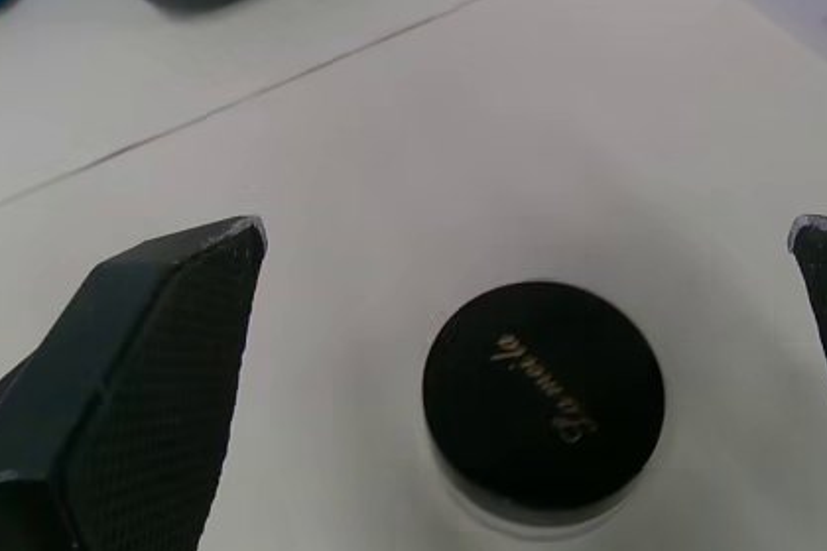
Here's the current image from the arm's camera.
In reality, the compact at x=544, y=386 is 0.05 metres wide.
